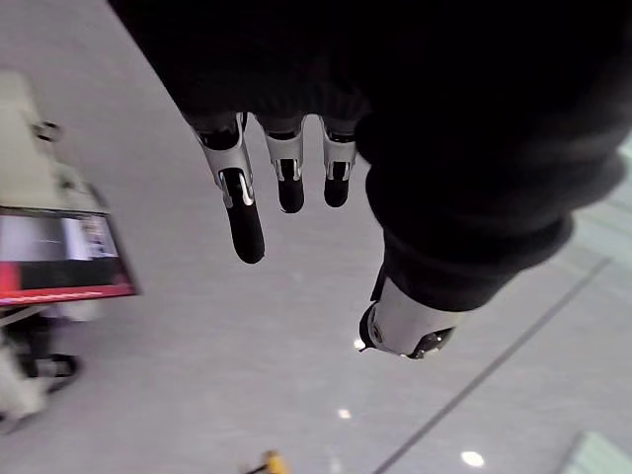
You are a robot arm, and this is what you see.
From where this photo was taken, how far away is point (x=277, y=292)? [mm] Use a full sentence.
From the viewpoint of this photo, point (x=277, y=292) is 753 mm away.
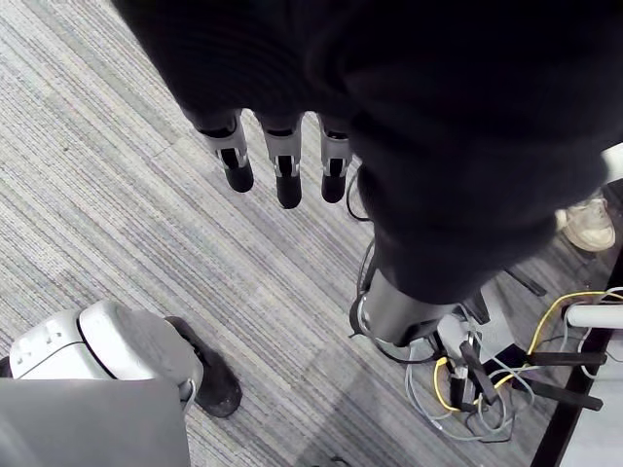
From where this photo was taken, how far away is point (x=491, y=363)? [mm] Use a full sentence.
From the viewpoint of this photo, point (x=491, y=363) is 619 mm away.
